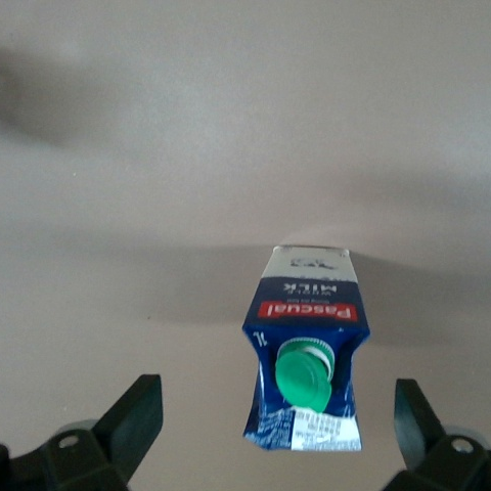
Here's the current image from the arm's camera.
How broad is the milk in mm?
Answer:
55 millimetres
